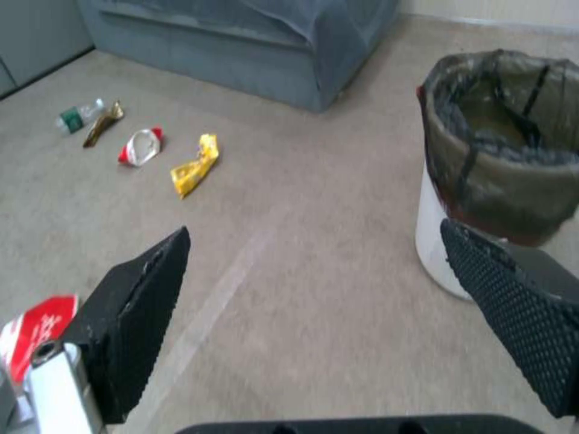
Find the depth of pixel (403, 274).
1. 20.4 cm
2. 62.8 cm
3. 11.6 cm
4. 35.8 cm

2. 62.8 cm

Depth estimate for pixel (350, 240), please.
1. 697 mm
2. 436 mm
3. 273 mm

1. 697 mm

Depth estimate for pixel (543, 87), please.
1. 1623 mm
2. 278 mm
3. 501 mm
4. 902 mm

3. 501 mm

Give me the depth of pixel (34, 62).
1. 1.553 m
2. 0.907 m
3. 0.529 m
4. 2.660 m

1. 1.553 m

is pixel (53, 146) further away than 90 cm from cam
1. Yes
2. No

1. Yes

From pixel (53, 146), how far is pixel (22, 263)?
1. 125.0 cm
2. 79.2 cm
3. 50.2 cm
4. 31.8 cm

3. 50.2 cm

